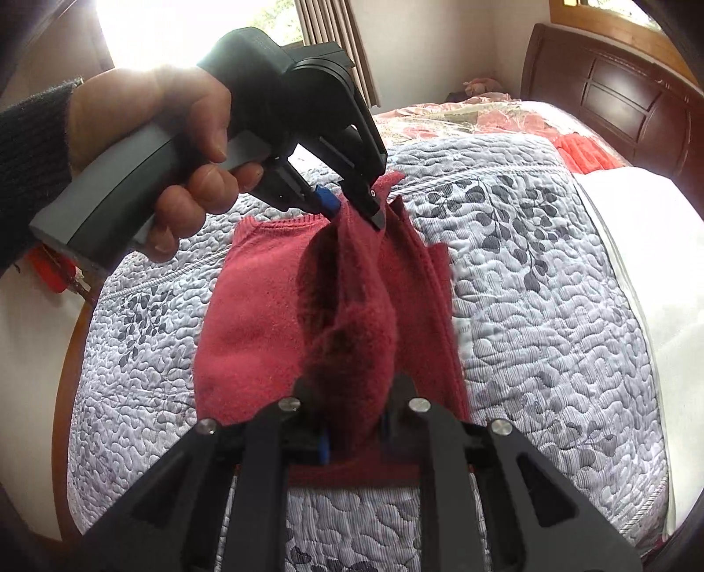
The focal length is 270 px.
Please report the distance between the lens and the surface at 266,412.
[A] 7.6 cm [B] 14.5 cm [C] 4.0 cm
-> [A]
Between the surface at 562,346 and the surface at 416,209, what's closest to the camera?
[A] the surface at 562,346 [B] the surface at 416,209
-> [A]
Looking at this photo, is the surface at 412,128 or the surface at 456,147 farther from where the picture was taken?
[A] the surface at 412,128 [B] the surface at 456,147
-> [A]
